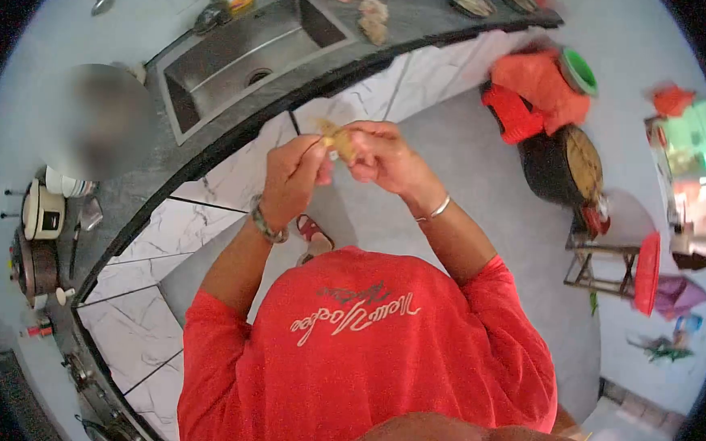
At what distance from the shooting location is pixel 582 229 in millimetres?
1296

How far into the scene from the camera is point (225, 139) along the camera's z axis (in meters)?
0.550

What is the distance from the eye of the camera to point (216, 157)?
560 millimetres

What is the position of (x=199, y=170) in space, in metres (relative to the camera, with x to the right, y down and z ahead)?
(-0.403, -0.135, 0.556)

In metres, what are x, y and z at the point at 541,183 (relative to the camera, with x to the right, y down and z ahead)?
(1.311, -0.272, 1.368)

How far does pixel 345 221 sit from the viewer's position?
138.2 cm

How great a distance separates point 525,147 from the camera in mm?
1335

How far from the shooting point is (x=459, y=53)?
77.4 centimetres

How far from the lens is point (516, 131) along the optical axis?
4.281ft

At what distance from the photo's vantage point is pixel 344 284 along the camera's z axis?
307mm

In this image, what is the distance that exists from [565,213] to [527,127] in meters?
0.730

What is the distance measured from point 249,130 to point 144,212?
15.08 inches

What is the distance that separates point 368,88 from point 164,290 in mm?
1668

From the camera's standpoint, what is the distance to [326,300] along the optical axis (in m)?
0.282

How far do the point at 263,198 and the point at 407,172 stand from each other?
17.6cm

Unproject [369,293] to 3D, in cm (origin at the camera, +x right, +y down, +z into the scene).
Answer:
(2.0, 8.7, 28.9)
